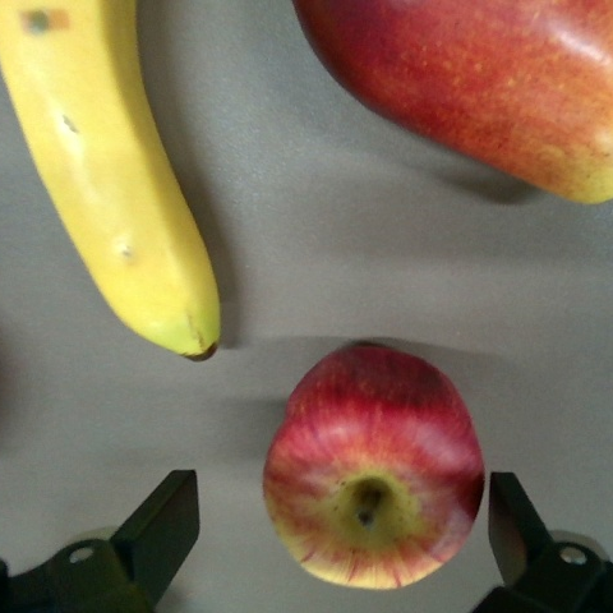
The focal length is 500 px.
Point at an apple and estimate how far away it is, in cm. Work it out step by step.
Pixel: (374, 471)
Opposite edges: (276, 437), (479, 504)
Size in pixels = sqrt((479 - 276)^2 + (504 - 437)^2) = 214 px
Real size: about 6.3 cm
Depth = focal length * real size / size in pixels = 500 * 6.3 / 214 = 14.7 cm
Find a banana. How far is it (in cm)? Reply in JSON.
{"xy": [65, 51], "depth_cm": 13.6}
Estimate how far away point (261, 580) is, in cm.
22.1
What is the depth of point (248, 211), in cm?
18.2
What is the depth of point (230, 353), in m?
0.195
